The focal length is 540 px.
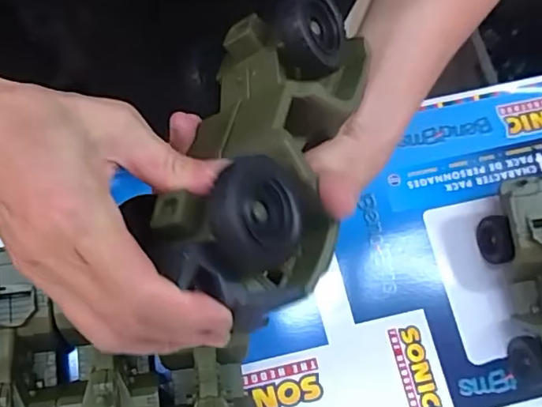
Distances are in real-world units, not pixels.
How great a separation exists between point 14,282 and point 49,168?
0.260m

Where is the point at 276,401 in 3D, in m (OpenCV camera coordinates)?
(0.004, 0.179, 0.472)

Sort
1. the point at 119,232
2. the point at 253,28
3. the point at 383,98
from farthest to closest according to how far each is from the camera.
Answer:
the point at 383,98
the point at 253,28
the point at 119,232

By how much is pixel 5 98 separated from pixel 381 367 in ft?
1.310

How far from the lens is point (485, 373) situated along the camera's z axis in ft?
1.670

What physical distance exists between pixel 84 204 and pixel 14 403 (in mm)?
272

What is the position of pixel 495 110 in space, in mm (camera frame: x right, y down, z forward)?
(227, -92, 590)

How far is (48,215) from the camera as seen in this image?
0.617ft

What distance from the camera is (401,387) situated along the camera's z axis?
1.613ft

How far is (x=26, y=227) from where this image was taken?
0.193 m

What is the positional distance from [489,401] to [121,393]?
33.4 cm

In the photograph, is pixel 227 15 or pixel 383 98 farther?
pixel 383 98

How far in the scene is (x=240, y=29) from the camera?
28.6cm

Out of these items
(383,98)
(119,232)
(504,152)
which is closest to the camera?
(119,232)

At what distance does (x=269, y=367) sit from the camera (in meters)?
0.480

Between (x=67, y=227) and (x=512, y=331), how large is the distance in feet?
1.494

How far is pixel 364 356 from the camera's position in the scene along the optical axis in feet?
1.623

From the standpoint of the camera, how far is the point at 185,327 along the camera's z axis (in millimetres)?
206

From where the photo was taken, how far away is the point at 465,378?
19.81 inches

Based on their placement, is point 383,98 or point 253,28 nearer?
point 253,28

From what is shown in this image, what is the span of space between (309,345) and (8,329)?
26.2 cm

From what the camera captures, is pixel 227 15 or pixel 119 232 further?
pixel 227 15

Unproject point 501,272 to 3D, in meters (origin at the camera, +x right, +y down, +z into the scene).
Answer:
(0.217, 0.068, 0.532)
